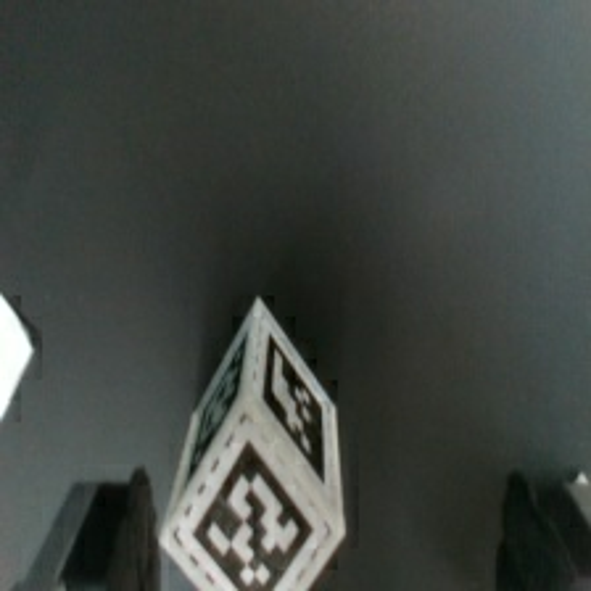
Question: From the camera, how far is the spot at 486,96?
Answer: ~10.4 cm

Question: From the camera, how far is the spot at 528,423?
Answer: ~12.3 cm

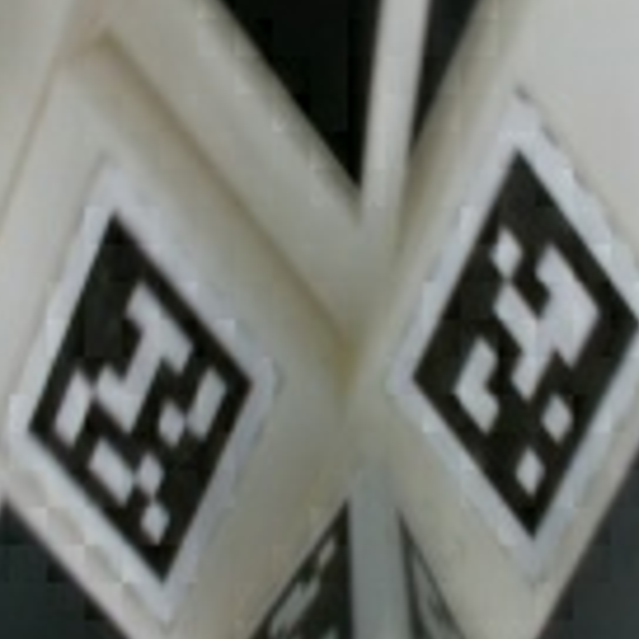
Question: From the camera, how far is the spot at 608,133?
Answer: ~9.0 cm

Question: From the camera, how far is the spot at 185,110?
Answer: ~10.2 cm

